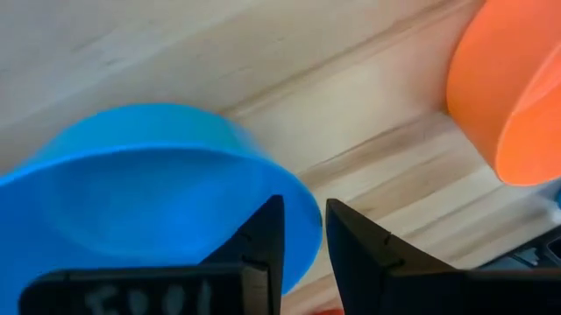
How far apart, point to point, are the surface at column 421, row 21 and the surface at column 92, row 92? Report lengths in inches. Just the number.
5.2
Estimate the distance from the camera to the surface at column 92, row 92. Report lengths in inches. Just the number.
3.8
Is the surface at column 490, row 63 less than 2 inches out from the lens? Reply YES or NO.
NO.
